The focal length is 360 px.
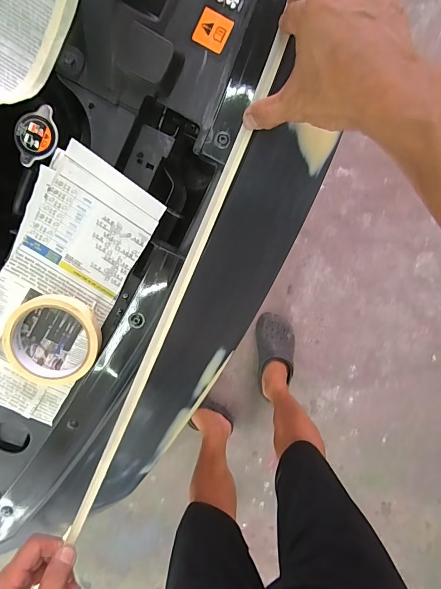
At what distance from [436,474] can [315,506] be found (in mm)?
879

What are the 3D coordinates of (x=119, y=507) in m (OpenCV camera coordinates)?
(-0.340, 0.720, 1.205)

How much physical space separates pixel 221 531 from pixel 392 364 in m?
0.747

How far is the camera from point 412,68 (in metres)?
0.229

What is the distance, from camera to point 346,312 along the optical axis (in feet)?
3.603

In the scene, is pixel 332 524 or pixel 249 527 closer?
pixel 332 524

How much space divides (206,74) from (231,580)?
70.7 cm

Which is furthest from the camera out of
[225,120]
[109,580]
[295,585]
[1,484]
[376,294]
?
[109,580]

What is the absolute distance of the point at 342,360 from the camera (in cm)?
111.2

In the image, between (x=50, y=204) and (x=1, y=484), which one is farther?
(x=1, y=484)

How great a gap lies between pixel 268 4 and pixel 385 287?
35.56 inches

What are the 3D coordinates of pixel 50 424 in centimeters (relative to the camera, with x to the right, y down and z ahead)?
(-19.4, 14.8, 40.7)

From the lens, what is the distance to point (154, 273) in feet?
1.219

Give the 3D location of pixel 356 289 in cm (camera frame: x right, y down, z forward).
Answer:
(41.5, -1.6, 109.1)

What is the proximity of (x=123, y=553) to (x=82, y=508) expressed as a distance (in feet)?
3.528

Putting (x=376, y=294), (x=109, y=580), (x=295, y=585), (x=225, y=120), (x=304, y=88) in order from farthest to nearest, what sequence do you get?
(x=109, y=580) → (x=376, y=294) → (x=295, y=585) → (x=225, y=120) → (x=304, y=88)

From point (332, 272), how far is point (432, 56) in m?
0.683

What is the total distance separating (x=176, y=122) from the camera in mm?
399

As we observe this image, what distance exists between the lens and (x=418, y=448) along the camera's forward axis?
3.739 feet

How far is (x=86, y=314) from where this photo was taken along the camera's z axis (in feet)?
1.223

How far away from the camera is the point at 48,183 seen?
352 millimetres

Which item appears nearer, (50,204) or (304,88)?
(304,88)

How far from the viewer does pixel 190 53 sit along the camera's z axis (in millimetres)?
355
